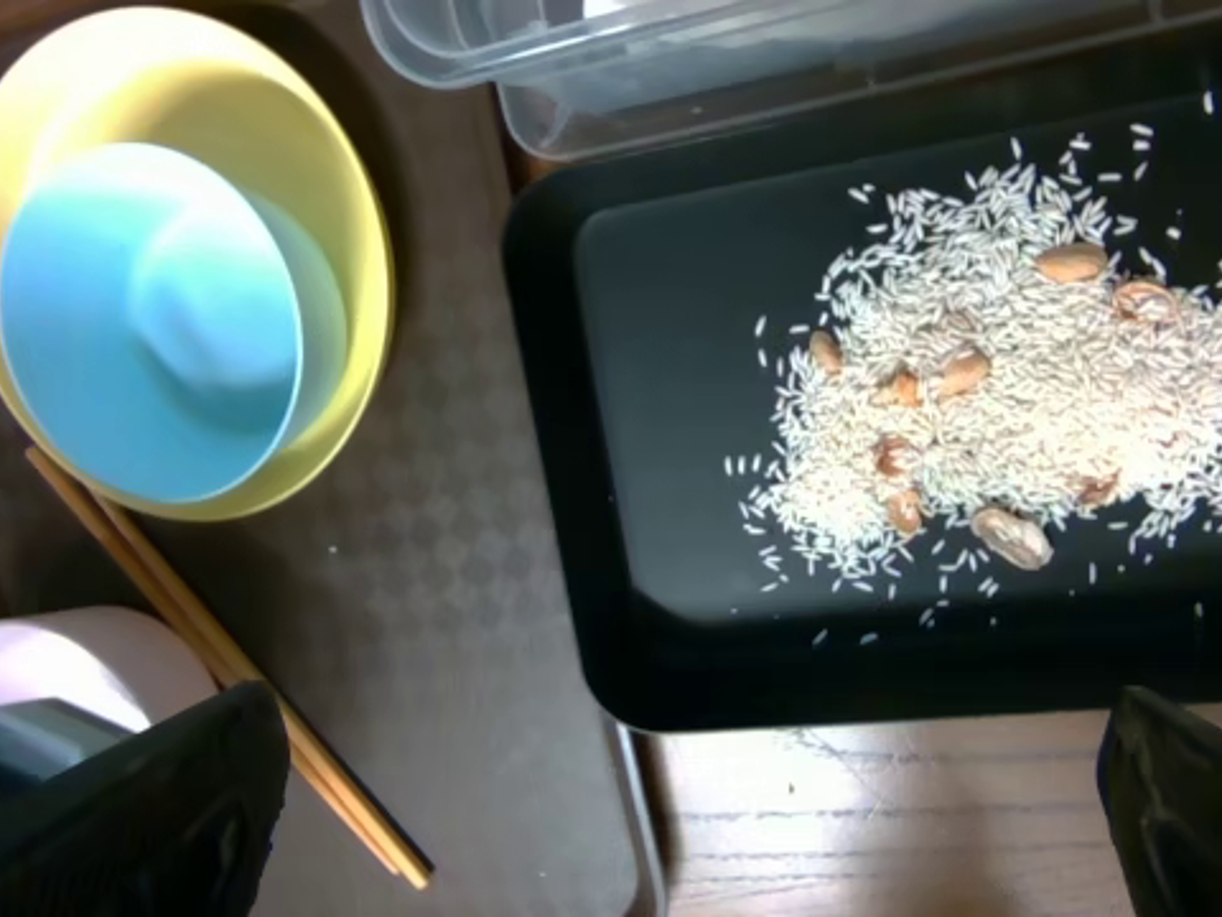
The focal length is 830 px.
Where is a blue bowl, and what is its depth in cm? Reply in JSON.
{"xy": [171, 309], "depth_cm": 32.2}
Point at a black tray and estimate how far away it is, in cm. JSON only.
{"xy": [642, 284], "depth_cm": 28.9}
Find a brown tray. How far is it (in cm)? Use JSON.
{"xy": [380, 587], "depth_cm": 33.2}
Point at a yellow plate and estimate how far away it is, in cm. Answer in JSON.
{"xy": [148, 75], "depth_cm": 30.3}
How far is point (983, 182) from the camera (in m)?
0.26
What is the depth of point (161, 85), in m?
0.30
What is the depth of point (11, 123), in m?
0.31
